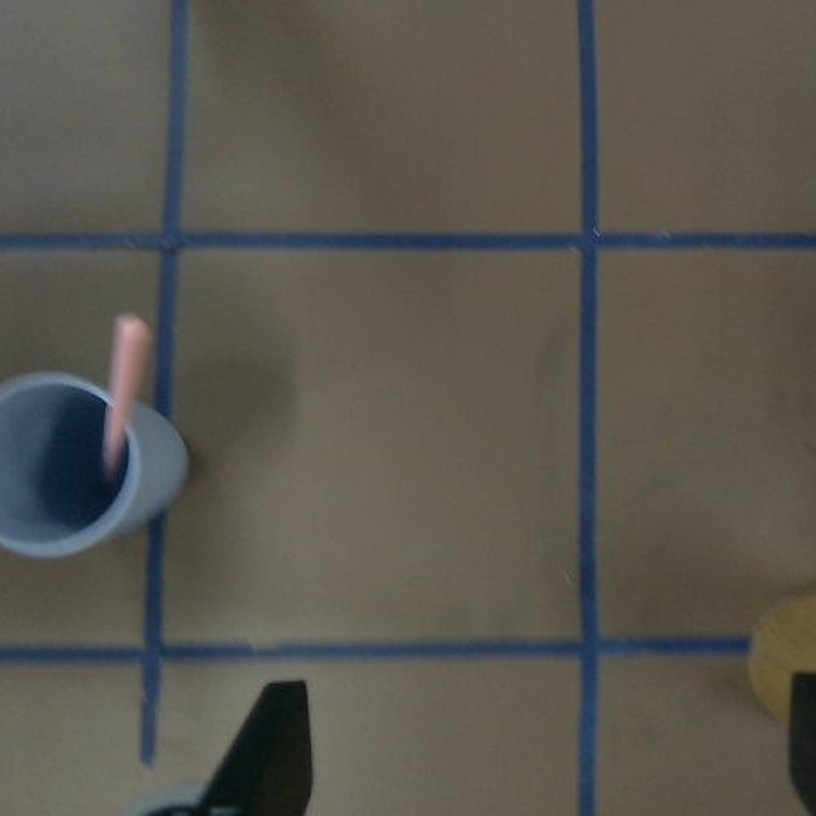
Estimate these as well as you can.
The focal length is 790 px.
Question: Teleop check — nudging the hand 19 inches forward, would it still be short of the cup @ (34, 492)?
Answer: No

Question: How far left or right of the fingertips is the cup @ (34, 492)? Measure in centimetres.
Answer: Looks like 23.8 centimetres to the left.

